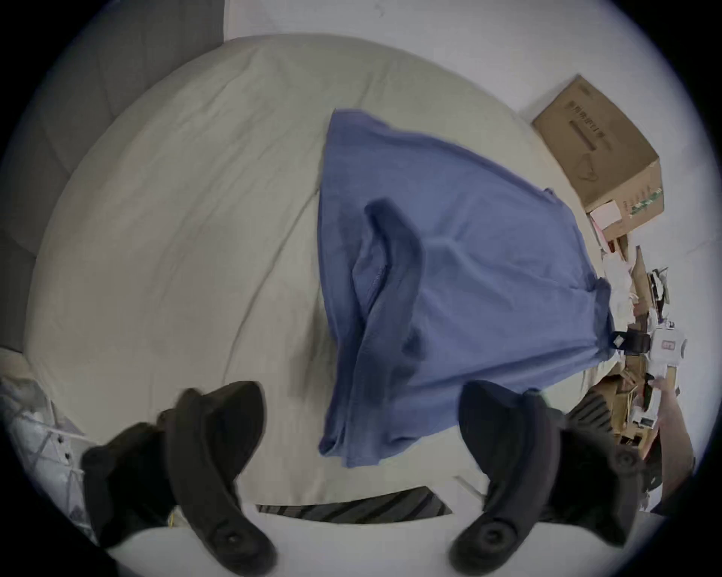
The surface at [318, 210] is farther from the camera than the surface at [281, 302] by 2.7 cm.
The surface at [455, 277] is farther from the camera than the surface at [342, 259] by 2.6 cm.
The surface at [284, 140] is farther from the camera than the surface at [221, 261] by 4.1 cm.
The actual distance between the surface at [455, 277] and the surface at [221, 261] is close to 20.1 cm.
